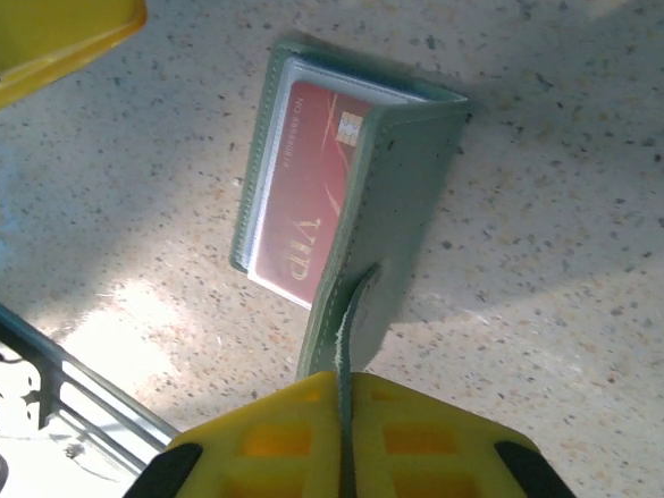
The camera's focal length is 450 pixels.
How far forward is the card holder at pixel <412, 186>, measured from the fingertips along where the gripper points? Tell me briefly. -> The card holder at pixel <412, 186>: 6.0 cm.
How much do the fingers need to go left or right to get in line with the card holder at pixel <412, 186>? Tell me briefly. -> Probably 2.0 cm to the right.
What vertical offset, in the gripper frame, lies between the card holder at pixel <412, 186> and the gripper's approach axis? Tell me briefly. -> Approximately 2.4 cm up.
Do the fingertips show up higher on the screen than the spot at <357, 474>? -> Yes.
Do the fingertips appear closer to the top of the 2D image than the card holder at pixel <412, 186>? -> No.
